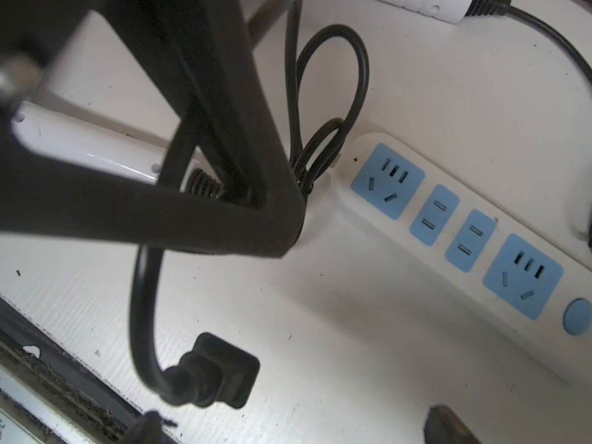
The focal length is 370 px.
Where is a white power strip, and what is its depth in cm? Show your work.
Location: (493, 255)
Opposite edges: (465, 296), (517, 221)
Size in the image = sqrt((517 - 465)**2 + (296 - 221)**2) = 91 px
Real size ~ 5.2 cm
Distance from the camera = focal length * real size / size in the image = 370 * 5.2 / 91 = 21.1 cm
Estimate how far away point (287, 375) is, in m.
0.230
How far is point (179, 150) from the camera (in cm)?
8.3
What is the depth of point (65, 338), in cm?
24.1
